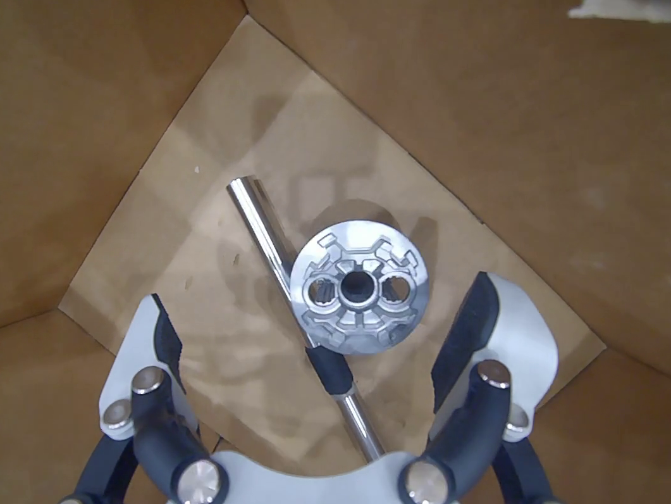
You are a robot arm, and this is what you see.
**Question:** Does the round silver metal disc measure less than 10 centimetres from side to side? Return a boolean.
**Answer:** true

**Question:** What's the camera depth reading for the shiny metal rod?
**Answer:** 16.6 centimetres

